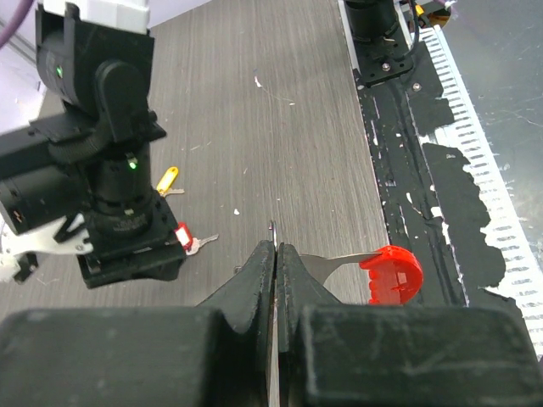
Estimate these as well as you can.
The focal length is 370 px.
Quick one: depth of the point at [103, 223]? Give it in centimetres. 33.3 cm
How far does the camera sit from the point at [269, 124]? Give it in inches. 21.8 in
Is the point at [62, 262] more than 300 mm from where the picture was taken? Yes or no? yes
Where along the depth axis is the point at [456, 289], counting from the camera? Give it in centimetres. 35.8 cm
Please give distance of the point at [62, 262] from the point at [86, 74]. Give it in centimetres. 45.9 cm
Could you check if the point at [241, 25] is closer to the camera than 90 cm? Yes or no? yes
